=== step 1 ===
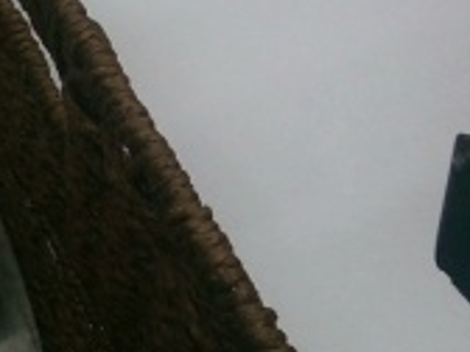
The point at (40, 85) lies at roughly 177mm from the camera.
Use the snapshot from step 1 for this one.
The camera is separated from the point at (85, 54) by 124mm.
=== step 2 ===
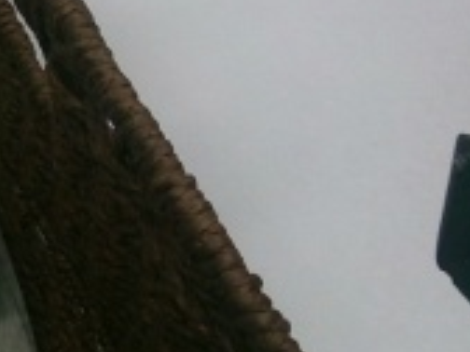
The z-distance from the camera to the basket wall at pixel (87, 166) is 142mm.
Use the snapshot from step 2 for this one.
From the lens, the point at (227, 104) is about 275mm away.
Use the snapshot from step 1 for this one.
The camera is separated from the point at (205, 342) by 117mm.
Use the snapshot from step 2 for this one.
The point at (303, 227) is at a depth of 251mm.
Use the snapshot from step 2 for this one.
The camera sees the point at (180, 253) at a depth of 110mm.
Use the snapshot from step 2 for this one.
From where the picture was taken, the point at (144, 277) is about 135mm away.
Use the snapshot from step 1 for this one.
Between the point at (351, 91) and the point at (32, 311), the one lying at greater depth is the point at (351, 91).
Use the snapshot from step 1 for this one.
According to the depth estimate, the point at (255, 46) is 303mm from the camera.
